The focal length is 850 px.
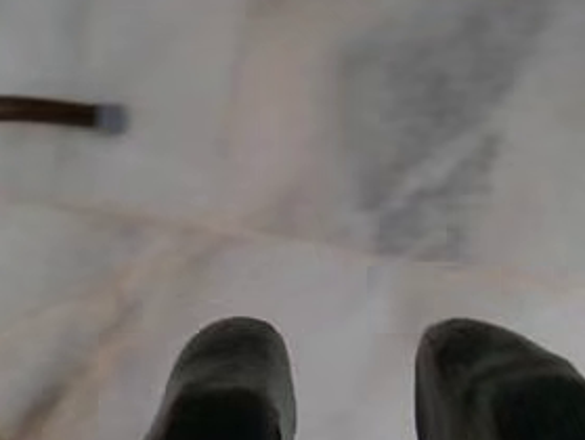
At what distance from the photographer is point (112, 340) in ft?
2.281

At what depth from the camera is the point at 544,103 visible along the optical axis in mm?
738

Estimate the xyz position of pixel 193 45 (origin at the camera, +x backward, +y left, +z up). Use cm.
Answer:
(-80.5, 9.5, 16.5)

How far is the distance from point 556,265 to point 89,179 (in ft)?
1.343

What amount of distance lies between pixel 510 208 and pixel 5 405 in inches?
17.81

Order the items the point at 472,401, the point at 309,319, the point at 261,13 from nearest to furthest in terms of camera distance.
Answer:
the point at 472,401, the point at 309,319, the point at 261,13

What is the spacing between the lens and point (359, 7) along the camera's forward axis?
2.624 feet

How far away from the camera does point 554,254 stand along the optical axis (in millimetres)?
682

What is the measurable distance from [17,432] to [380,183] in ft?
1.214

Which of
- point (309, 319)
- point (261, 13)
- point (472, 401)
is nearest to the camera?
point (472, 401)

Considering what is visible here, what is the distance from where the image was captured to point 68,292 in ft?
2.355

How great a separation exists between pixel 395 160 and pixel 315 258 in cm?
10.9

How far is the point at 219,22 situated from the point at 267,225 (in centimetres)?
22.0

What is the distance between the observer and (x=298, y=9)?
808 mm

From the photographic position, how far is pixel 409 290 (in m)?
0.681

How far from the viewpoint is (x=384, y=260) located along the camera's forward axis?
0.692 m

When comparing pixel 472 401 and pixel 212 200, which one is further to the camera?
pixel 212 200

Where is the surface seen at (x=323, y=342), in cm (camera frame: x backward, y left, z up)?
(-67.4, -2.4, -9.9)

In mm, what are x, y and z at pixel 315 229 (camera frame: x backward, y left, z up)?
(-709, -17, -8)

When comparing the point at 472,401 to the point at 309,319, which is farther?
the point at 309,319

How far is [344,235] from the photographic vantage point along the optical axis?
70.3 centimetres

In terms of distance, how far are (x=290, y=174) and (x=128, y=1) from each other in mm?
253

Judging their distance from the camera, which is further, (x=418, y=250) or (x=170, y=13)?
(x=170, y=13)
